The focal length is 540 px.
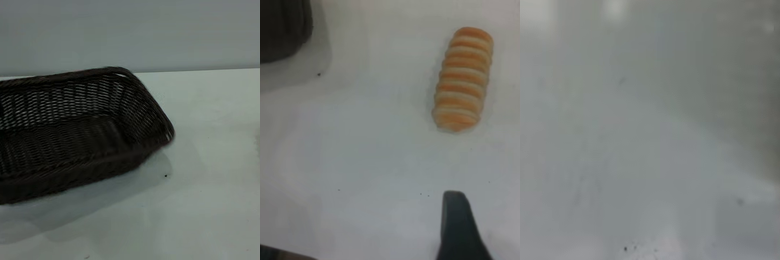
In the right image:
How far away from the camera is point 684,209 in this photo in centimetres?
21.1

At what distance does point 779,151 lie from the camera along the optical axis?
210mm

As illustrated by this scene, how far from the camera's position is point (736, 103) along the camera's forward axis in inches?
7.93

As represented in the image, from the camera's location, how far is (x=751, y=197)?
0.704ft

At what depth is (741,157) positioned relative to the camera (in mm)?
209

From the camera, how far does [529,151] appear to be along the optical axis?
194 millimetres

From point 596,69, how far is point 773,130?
0.07m

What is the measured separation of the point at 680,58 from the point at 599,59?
0.094 ft

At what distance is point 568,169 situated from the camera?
0.651 feet

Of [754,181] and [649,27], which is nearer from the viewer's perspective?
[649,27]

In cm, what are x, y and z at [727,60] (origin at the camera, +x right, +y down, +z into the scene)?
(2.8, -2.5, 19.6)

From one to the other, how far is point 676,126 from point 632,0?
0.05 m

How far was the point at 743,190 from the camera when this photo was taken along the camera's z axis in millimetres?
213

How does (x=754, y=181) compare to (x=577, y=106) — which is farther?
(x=754, y=181)

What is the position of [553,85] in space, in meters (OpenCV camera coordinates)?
(-0.033, -0.015, 0.188)

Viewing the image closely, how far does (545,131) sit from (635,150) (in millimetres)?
33

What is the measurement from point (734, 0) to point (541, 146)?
8.5 cm

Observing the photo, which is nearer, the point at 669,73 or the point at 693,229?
the point at 669,73

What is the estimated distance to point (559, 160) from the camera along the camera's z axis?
19.7cm

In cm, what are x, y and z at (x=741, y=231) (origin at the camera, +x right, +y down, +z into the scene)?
(3.6, 4.1, 21.9)
